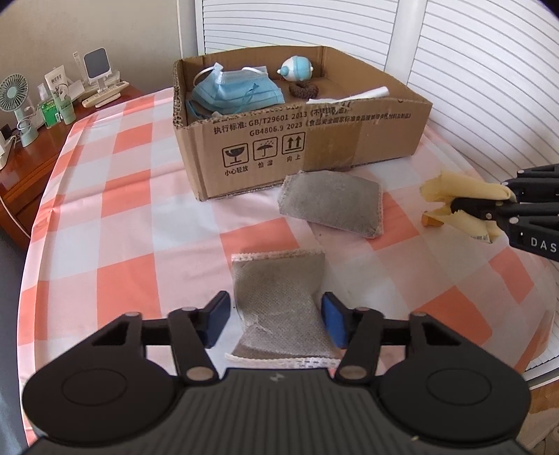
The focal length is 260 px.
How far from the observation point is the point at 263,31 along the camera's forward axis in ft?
1.86

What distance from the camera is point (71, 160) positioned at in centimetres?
26.3

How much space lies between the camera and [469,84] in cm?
29.0

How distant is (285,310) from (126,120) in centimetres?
36.6

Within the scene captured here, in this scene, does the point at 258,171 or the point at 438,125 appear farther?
the point at 438,125

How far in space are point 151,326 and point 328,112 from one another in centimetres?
19.2

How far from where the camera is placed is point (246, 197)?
0.23 m

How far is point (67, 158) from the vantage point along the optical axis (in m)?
0.27

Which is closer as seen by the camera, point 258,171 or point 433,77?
point 258,171

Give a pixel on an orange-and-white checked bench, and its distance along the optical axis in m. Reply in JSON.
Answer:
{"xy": [115, 224], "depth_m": 0.207}

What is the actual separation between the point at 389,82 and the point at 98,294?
0.38 metres

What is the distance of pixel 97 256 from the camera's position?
0.19 metres

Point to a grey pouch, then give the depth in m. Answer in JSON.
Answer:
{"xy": [280, 291], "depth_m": 0.151}

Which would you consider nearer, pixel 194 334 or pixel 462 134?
pixel 194 334

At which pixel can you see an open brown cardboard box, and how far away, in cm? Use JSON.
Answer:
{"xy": [314, 147], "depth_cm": 21.6}

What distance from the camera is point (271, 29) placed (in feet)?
1.79

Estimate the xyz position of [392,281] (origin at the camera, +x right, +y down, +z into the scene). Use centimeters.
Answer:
(8.8, 3.5, 18.2)

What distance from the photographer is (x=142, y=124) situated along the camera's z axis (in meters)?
0.31

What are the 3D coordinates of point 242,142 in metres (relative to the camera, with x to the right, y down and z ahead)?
(-0.025, -0.069, 0.187)

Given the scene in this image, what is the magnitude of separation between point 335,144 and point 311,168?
0.03m
